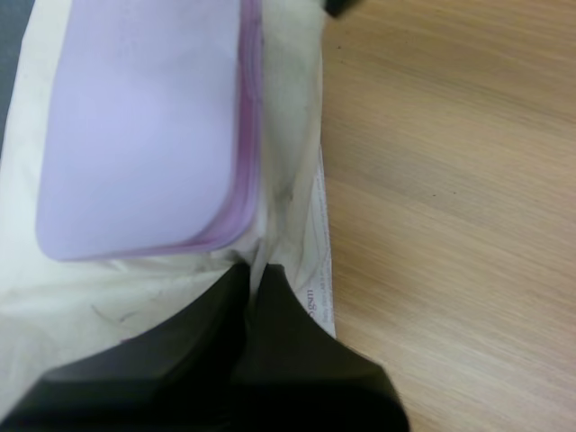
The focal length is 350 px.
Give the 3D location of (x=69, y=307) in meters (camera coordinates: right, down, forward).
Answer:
(-0.101, 0.042, 0.156)

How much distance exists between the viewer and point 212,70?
114mm

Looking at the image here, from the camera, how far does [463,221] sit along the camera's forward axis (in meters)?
0.157

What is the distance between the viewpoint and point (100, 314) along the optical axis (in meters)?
0.154

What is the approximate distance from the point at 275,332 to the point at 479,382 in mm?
102

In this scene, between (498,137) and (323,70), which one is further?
(323,70)

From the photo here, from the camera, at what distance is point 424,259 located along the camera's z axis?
0.152 metres

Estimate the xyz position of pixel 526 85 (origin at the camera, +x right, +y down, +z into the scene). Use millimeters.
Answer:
(123, -68, 183)

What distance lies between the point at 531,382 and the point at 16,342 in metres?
0.213

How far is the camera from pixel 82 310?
0.155 m

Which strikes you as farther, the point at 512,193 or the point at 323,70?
the point at 323,70

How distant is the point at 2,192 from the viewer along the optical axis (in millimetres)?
159

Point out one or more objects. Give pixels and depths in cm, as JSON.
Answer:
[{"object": "counter", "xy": [449, 179], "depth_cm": 16.5}]

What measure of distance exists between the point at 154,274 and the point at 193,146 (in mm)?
68

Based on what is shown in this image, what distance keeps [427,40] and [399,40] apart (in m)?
0.016

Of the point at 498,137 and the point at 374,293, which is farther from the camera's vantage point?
the point at 498,137

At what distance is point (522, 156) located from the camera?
0.551ft

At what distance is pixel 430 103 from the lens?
0.182 metres
